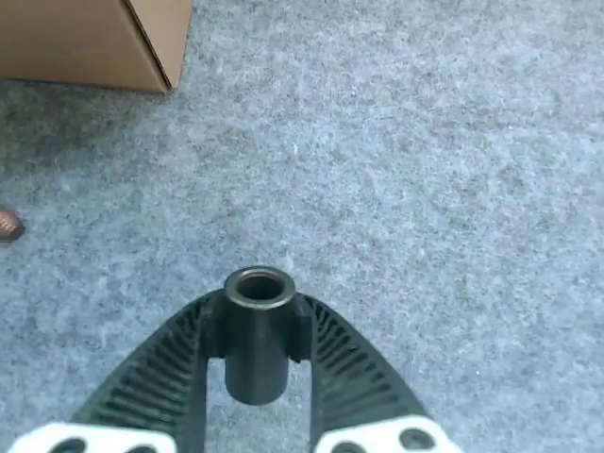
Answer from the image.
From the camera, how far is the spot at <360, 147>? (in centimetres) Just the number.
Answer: 17
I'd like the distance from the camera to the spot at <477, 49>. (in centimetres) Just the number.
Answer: 18
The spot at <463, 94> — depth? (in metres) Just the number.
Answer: 0.18
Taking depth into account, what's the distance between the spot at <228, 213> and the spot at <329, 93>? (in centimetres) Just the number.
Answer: 6
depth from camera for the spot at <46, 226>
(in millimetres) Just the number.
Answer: 163
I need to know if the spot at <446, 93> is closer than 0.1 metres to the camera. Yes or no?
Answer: No
